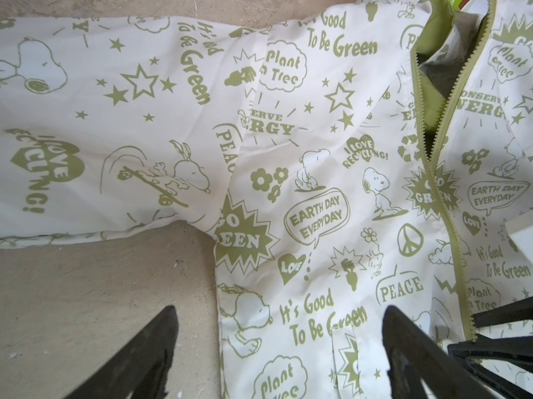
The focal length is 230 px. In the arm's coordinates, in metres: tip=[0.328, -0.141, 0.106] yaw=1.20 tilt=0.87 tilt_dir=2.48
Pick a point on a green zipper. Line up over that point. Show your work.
Green zipper: at (441, 134)
Spot straight below the gripper: (244, 303)
Error right in the image ~ 0.206 m
Error up in the image ~ 0.155 m
Image right, in the arm's axes = (cos(yaw), sin(yaw)) = (cos(1.20), sin(1.20)) = (0.362, 0.932)
Image up, in the arm's axes = (-sin(yaw), cos(yaw)) = (-0.932, 0.362)
Move = error right * image right + error up * image up = 0.206 * (0.362, 0.932) + 0.155 * (-0.932, 0.362) = (-0.070, 0.248) m
Goal = tip + move = (0.328, -0.141) + (-0.070, 0.248) = (0.258, 0.107) m
Distance to move = sqrt((-0.070)**2 + 0.248**2) = 0.258 m
Already lined up (within 0.02 m)? 0.258 >= 0.02, so no
